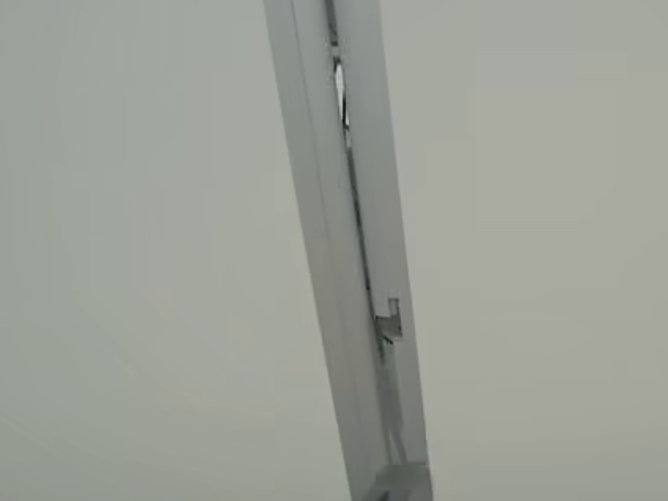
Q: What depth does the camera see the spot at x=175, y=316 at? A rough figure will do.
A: 26 inches
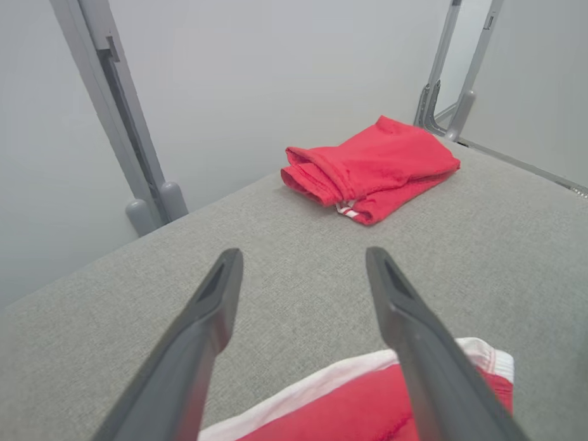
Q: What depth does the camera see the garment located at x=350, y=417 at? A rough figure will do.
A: 6 inches
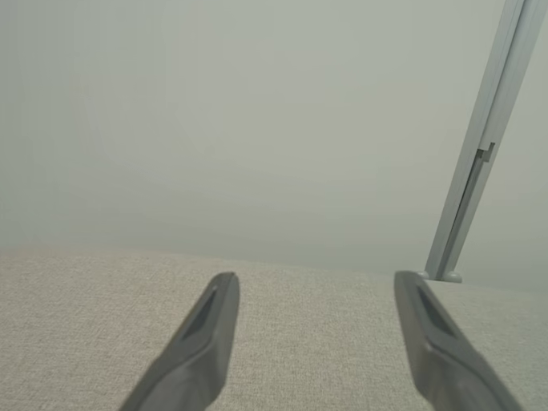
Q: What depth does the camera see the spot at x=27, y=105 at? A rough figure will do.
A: 27 inches
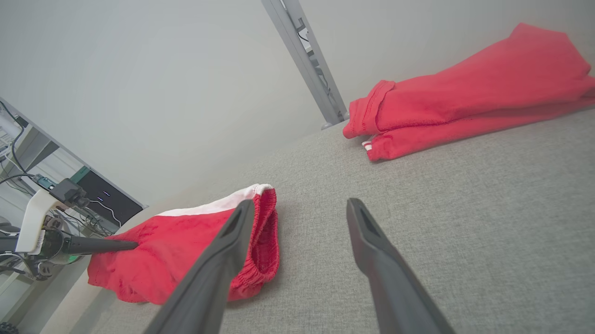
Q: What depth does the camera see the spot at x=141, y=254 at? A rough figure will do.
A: 12 inches
